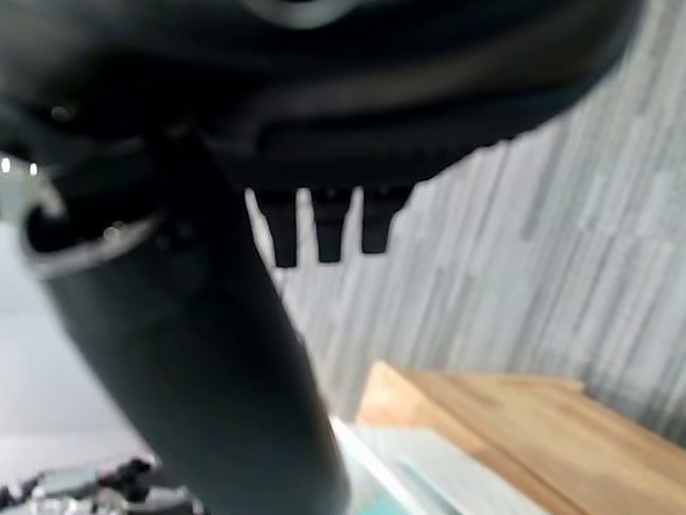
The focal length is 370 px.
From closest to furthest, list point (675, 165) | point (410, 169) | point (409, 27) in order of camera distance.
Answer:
1. point (409, 27)
2. point (410, 169)
3. point (675, 165)

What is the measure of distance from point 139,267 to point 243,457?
37 millimetres

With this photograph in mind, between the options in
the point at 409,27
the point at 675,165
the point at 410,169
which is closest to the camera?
the point at 409,27

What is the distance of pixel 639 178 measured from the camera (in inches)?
29.26

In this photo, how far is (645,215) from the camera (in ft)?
2.39

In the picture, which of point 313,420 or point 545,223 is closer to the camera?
point 313,420

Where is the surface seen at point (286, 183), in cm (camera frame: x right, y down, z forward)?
(-1.1, -1.4, 7.1)

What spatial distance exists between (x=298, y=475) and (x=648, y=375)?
87.0 cm

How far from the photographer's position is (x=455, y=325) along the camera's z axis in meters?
1.13

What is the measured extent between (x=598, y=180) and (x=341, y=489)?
0.93 metres

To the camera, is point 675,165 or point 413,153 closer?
point 413,153

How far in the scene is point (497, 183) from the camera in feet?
3.40

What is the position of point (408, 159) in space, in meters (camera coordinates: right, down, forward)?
(0.011, -0.017, 0.065)

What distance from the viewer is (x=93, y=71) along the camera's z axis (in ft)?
0.15

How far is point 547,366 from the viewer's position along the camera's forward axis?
868 millimetres

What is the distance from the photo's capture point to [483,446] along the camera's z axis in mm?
342

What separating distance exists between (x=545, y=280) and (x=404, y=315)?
0.55 m

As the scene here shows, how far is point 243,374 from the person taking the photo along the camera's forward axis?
0.06 metres

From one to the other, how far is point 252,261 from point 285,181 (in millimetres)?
19

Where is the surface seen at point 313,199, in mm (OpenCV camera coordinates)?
(-9, -17, 108)

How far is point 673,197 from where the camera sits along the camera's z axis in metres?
0.69

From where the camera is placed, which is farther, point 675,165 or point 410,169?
point 675,165

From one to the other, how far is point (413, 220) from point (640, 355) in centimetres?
78.5
